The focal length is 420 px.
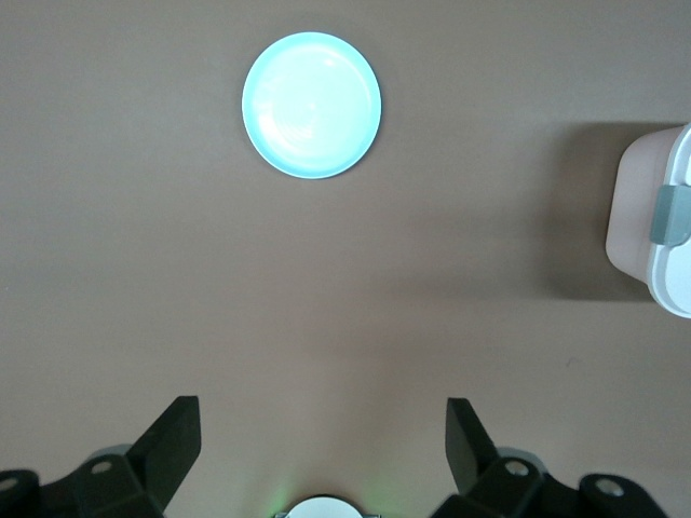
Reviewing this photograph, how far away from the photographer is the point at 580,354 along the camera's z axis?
2.134 ft

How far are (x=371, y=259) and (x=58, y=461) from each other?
0.636 meters

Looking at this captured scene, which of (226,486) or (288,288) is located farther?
(226,486)

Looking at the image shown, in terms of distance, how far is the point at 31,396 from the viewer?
0.678m

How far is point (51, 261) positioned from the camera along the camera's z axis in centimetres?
62.6

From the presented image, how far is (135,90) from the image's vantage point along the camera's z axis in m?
0.568

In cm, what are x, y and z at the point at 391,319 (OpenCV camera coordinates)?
(6.5, 8.6, 64.0)

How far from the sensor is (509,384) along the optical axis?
2.178 ft

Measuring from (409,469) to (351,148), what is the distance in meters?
0.532

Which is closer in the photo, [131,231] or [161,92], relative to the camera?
[161,92]

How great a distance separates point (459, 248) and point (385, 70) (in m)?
0.268

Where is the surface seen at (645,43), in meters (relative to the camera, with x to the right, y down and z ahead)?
(0.390, -0.290, 0.547)

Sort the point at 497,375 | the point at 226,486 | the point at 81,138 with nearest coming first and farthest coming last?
1. the point at 81,138
2. the point at 497,375
3. the point at 226,486

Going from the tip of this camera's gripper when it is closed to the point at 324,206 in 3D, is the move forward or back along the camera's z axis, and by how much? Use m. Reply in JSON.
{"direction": "forward", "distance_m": 0.437}

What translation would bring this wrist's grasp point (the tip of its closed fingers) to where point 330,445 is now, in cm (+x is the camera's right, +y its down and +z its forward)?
(-2.0, 24.0, 52.9)

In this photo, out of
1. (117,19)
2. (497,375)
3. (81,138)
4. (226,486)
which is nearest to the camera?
(117,19)

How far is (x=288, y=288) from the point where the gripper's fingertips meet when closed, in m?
0.474

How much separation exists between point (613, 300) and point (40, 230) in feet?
2.839

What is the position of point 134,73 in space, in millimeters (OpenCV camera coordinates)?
(-291, -258, 563)

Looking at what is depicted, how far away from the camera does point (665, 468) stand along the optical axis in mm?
697

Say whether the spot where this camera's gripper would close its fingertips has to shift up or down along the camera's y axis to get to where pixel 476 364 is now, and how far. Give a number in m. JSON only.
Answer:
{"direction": "down", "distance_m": 0.096}

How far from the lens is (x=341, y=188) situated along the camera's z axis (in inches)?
23.45

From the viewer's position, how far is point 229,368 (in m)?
0.662

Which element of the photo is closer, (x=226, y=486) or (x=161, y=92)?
(x=161, y=92)

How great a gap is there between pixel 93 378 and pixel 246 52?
55.5cm

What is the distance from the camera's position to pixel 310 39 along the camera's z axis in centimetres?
53.8

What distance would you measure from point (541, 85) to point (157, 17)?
1.707ft
